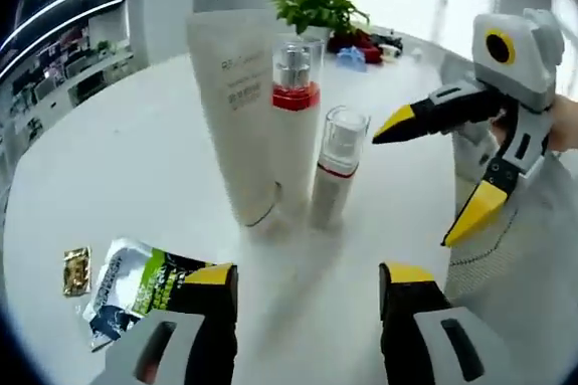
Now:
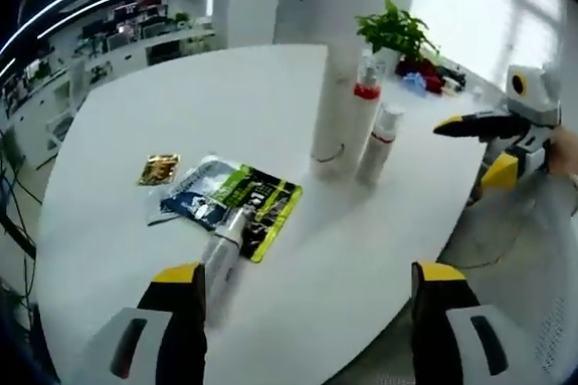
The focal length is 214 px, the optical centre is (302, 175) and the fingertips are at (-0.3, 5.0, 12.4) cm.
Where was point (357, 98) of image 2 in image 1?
[285, 111]
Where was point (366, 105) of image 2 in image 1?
[301, 115]
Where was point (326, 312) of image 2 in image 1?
out of view
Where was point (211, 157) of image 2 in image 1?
[119, 242]
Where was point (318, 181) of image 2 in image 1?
[260, 245]
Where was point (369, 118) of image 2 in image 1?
[310, 132]
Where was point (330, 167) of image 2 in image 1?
[271, 218]
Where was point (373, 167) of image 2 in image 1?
[331, 209]
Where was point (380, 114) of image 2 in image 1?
[328, 130]
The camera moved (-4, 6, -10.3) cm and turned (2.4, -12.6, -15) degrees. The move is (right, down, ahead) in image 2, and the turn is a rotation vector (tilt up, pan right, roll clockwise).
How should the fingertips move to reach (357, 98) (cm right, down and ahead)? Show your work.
Match in image 1: (285, 111)
Lens distortion: too large to triangulate
Depth by eye ≈ 24.8 cm
Right of the camera ≈ 6.9 cm
Down from the camera ≈ -9.7 cm
Offset = (right, down, depth) - fingertips = (6.9, -9.7, 24.8) - (-0.3, 5.0, 12.4) = (7.2, -14.7, 12.4) cm
Is that point where the fingertips would close? no
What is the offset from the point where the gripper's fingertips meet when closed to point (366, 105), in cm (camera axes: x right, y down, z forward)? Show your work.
Match in image 1: (301, 115)
Lens distortion: too large to triangulate
Depth by eye ≈ 25.1 cm
Right of the camera ≈ 8.1 cm
Down from the camera ≈ -8.9 cm
Offset = (right, down, depth) - fingertips = (8.1, -8.9, 25.1) - (-0.3, 5.0, 12.4) = (8.4, -13.9, 12.7) cm
Is that point where the fingertips would close? no
